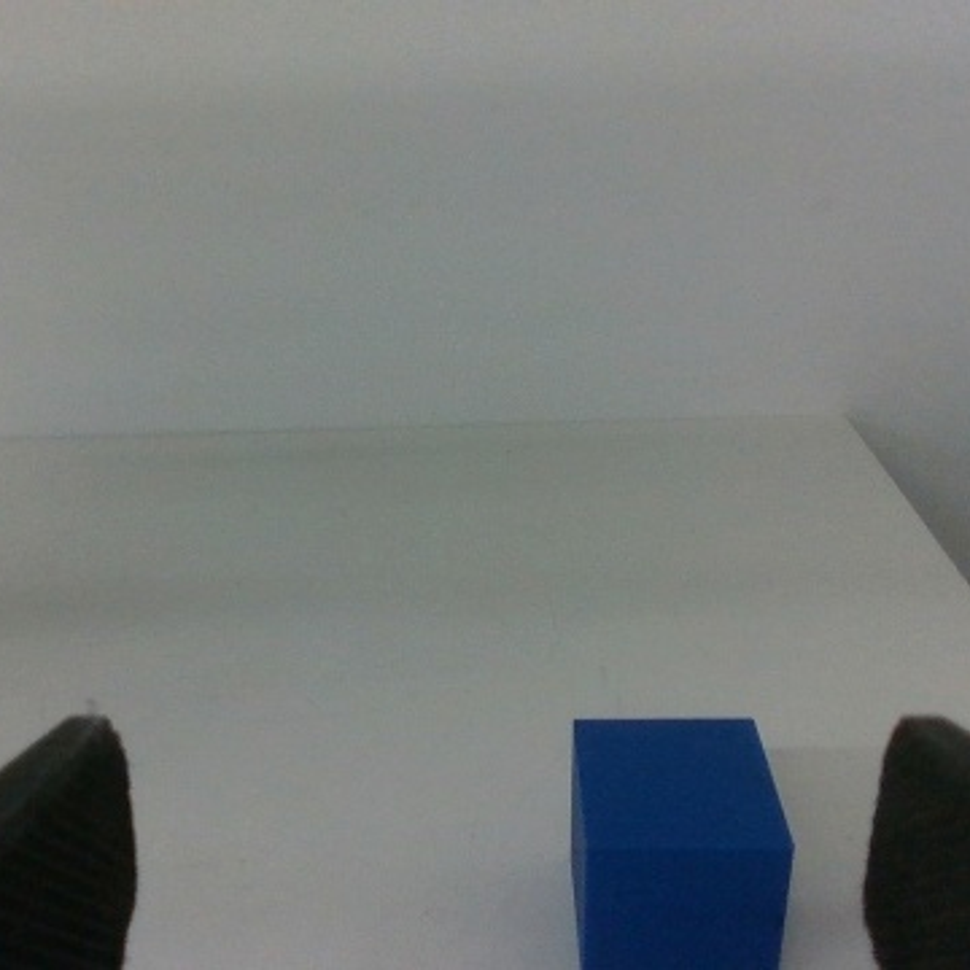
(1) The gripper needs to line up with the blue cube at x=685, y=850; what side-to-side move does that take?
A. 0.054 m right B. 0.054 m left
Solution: A
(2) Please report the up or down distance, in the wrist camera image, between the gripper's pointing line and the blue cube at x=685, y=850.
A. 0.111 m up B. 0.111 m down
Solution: B
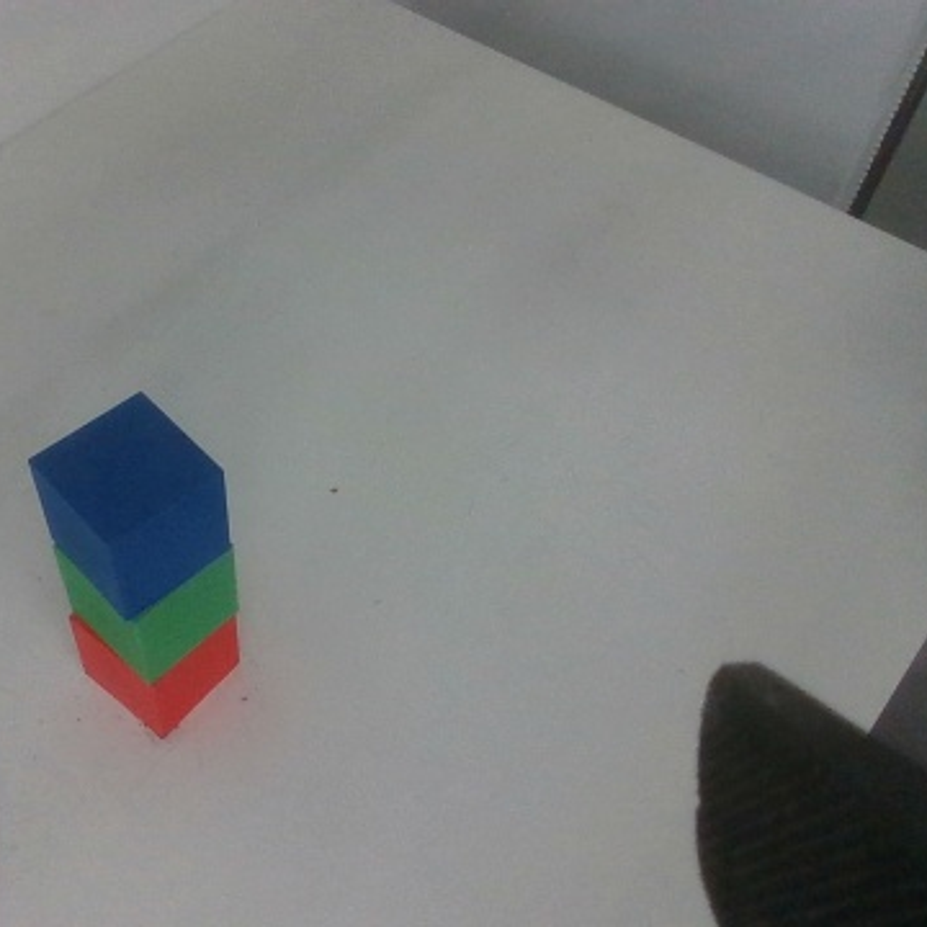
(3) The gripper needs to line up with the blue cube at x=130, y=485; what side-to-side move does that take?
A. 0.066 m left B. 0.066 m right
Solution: A
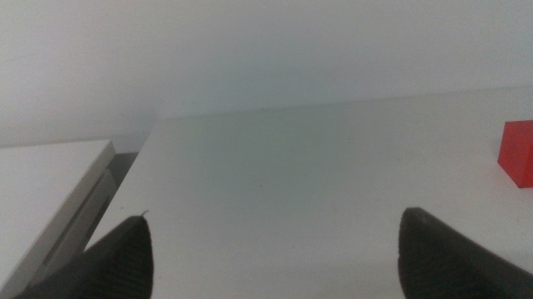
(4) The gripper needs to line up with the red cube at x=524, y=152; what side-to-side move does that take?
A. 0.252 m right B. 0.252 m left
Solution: A
